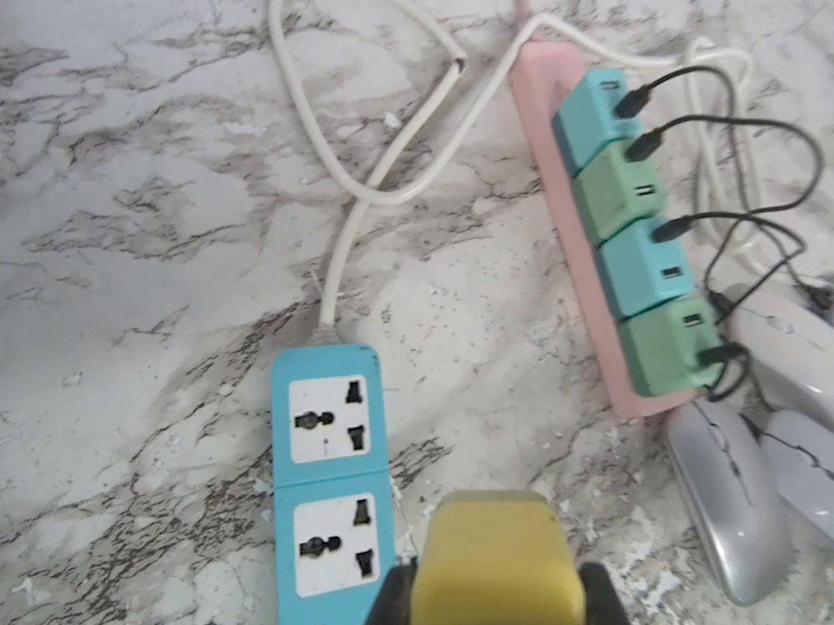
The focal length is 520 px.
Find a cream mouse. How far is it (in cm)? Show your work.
Pixel: (793, 357)
Edge pixels: (773, 402), (825, 321)
Span in the image = sqrt((825 - 773)**2 + (402 - 321)**2) = 96 px
Actual span ~ 6.3 cm
Depth = focal length * actual span / span in the image = 520 * 6.3 / 96 = 34.1 cm
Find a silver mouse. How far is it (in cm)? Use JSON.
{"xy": [728, 502], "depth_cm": 29.6}
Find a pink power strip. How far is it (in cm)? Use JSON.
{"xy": [542, 84], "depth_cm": 33.1}
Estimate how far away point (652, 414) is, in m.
0.292
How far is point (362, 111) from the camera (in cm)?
31.7
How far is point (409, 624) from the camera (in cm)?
7.9
